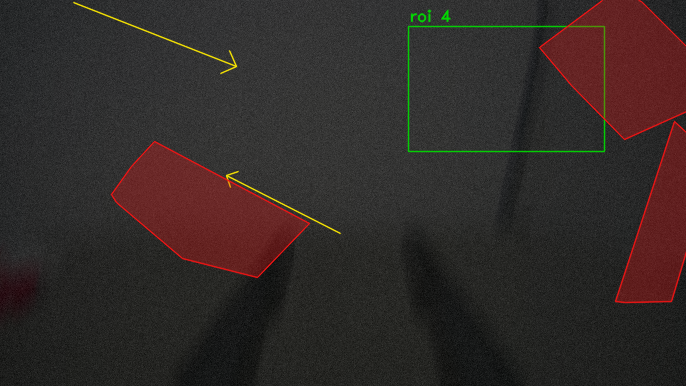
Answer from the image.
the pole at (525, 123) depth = 51.6 centimeters.
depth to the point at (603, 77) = 47.1 centimeters.
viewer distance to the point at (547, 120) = 51.5 centimeters.
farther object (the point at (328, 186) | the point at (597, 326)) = The point at (328, 186).
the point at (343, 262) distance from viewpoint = 35.2 centimeters.
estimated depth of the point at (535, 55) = 46.2 centimeters.
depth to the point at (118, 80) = 50.5 centimeters.
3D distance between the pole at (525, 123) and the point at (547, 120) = 4.6 centimeters.
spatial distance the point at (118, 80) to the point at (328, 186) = 46.4 centimeters.
